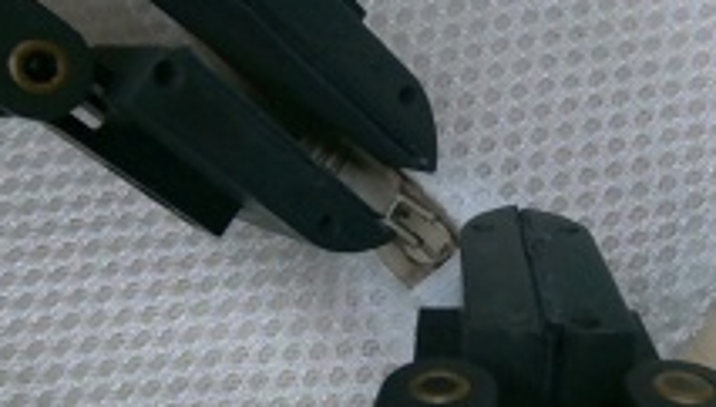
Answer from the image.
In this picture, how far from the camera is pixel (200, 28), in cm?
9.6 centimeters
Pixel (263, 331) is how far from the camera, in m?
0.117 meters
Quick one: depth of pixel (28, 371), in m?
0.123 meters
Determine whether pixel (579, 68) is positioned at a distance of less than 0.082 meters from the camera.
nope
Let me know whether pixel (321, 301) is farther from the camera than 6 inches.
nope
